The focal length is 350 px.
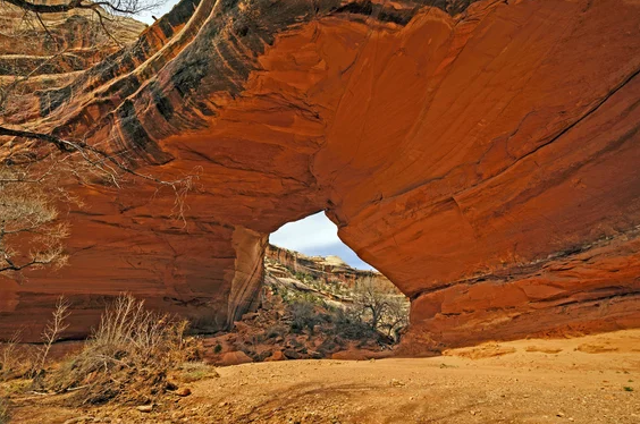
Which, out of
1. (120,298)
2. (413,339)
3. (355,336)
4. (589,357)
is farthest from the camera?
(355,336)

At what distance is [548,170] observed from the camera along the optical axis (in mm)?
6316

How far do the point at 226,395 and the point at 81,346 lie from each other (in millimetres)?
9225

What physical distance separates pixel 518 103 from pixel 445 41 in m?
1.80

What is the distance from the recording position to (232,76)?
21.8ft

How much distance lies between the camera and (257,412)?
340 cm

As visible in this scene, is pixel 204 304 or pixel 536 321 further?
pixel 204 304

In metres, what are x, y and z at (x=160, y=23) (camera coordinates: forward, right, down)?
(9.12, -4.18, -4.96)

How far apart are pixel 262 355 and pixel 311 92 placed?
6825 mm

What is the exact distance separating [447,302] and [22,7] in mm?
8325

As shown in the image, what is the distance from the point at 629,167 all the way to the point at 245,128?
7095mm

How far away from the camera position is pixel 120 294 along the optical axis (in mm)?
11010

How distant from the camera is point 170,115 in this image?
7620mm

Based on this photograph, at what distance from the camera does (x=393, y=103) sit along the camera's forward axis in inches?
273

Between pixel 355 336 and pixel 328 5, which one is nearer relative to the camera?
pixel 328 5

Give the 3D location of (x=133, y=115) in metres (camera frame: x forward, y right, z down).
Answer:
(8.13, -4.37, -2.27)

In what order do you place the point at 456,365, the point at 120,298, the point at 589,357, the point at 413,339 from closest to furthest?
1. the point at 589,357
2. the point at 456,365
3. the point at 413,339
4. the point at 120,298

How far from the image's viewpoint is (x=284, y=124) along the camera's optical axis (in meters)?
7.73

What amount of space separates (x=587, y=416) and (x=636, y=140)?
486cm

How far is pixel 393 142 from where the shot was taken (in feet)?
25.0

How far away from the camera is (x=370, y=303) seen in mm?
20819

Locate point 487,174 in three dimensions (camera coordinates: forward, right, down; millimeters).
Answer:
(7012, 3375, -767)

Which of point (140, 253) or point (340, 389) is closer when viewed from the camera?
point (340, 389)
